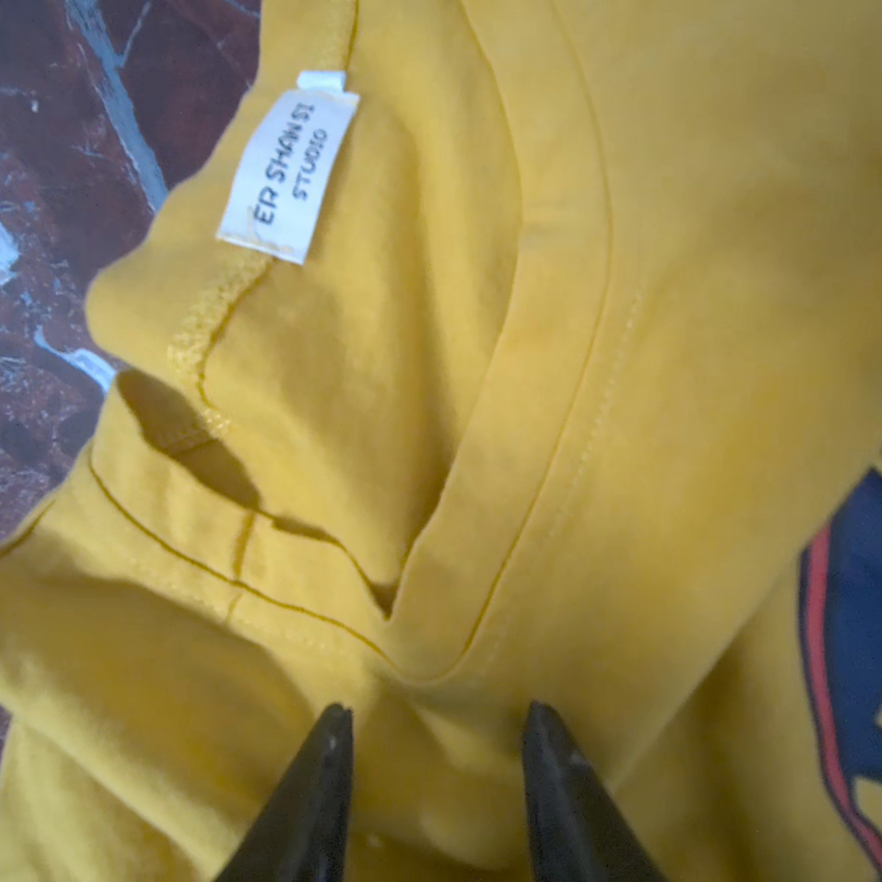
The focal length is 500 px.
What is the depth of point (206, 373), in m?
0.10
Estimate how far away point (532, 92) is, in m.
0.10
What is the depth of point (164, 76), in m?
0.13
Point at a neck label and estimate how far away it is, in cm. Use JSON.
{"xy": [290, 175], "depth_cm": 10.4}
